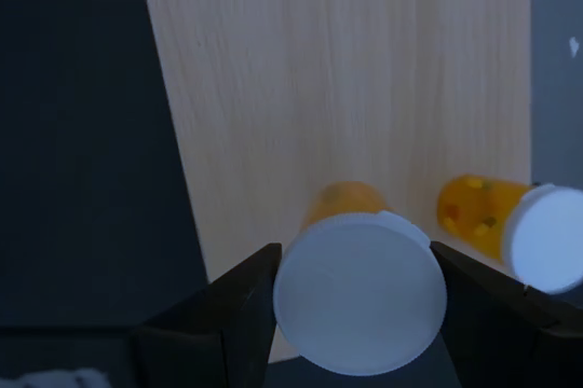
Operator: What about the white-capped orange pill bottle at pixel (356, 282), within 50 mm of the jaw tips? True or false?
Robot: True.
